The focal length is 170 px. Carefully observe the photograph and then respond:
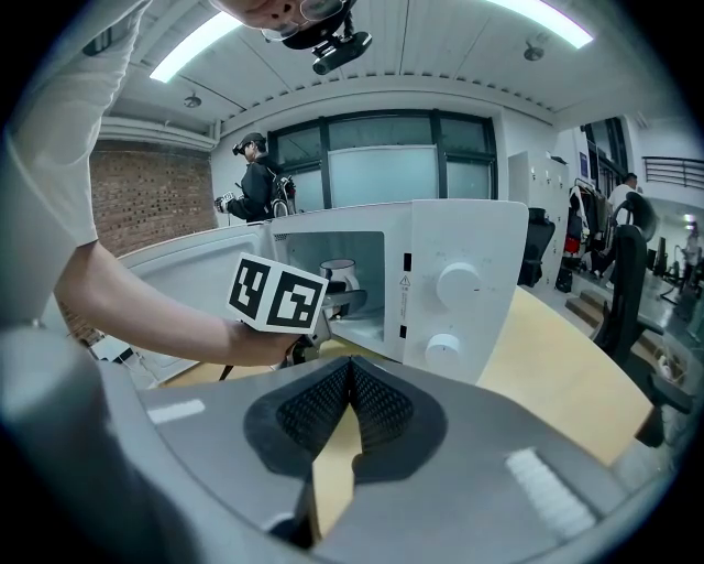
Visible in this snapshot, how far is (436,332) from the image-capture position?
15.5 centimetres

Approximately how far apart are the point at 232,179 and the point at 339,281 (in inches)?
123.62

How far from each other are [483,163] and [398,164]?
1.262 m

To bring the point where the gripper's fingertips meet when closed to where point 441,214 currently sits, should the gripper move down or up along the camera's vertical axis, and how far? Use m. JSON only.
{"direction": "up", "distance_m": 0.105}

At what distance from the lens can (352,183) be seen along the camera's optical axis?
2195 mm

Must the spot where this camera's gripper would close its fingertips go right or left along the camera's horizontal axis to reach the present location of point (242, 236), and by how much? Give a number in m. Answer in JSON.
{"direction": "left", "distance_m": 0.216}

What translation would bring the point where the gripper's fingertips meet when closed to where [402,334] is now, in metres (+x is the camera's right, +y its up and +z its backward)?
(0.075, -0.026, -0.115)

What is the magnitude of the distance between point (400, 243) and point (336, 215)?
0.104 m

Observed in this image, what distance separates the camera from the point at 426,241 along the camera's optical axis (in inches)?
5.40

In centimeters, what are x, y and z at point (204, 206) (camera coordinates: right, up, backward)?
(-259.5, 123.4, -219.6)

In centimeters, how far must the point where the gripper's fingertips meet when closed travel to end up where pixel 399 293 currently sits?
12.3

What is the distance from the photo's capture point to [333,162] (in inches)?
83.69

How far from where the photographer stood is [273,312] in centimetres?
14.0

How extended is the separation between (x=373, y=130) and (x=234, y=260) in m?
2.642

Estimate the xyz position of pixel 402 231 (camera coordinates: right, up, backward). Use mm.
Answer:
(54, 50, -177)

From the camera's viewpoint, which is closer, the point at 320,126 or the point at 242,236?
the point at 242,236

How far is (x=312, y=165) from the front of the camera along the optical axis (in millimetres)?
2199

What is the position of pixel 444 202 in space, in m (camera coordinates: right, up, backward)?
(0.074, 0.061, -0.119)

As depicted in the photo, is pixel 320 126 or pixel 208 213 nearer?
pixel 320 126

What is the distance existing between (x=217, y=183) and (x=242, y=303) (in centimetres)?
348.3

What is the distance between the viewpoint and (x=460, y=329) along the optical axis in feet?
0.455

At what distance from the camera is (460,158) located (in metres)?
1.800

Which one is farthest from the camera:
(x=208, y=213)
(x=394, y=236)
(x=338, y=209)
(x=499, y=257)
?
(x=208, y=213)

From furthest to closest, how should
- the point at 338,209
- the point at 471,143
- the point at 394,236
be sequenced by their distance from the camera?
1. the point at 471,143
2. the point at 338,209
3. the point at 394,236

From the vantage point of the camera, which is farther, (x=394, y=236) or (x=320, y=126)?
(x=320, y=126)

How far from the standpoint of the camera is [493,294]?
11.4 centimetres

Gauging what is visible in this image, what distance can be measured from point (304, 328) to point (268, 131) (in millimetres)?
3268
